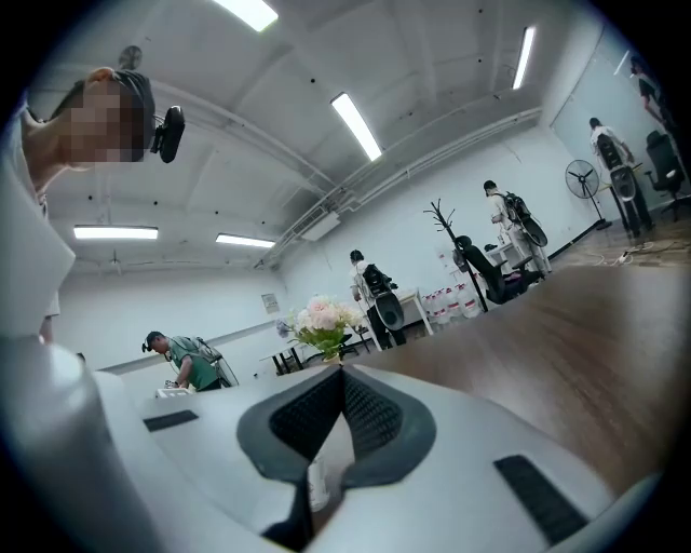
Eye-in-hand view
Compared with pixel (458, 238), pixel (381, 193) is farther from the lens by one hundred fifty-eight centimetres.
Pixel (382, 228) and pixel (281, 250) differ in depth, and the closer of them is pixel (382, 228).
Measured from the camera, pixel (275, 235) is three hundred fifty-three centimetres away.
